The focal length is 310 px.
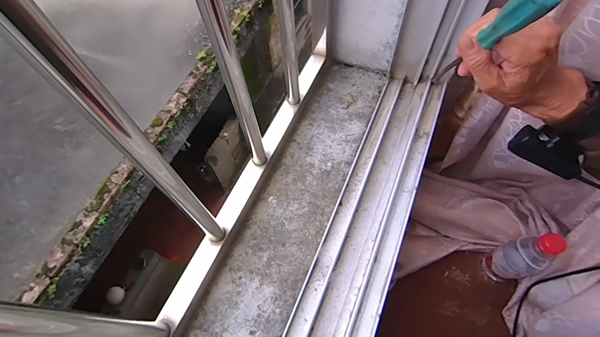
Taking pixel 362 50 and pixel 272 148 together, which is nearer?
pixel 272 148

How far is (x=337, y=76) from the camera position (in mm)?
533

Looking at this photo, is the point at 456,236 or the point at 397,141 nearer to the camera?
the point at 397,141

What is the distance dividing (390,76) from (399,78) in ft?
0.047

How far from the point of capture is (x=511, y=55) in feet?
0.933

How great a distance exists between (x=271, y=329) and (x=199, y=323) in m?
0.084

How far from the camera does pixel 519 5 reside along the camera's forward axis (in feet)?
0.672

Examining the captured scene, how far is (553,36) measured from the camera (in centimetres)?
27.8

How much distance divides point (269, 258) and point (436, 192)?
42.9 cm

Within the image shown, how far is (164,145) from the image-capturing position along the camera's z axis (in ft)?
8.919

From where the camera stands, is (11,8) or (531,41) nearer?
(11,8)

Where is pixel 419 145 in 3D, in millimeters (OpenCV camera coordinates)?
(161, -31, 420)

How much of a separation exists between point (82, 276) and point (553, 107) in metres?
2.795

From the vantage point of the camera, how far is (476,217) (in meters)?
0.612

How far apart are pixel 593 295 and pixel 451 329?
226 mm

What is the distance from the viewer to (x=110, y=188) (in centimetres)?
235.9

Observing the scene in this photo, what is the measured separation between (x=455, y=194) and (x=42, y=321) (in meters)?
0.660

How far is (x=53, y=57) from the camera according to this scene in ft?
0.454

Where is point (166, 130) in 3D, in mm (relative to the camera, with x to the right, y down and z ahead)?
(-1161, -329, 2715)

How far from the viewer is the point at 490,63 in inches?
11.62

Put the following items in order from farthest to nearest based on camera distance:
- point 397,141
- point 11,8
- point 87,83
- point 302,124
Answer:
point 302,124 → point 397,141 → point 87,83 → point 11,8

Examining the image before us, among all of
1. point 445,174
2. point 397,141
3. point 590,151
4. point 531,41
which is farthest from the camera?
point 445,174

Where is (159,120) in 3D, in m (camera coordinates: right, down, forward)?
(-1.208, -0.417, 2.671)
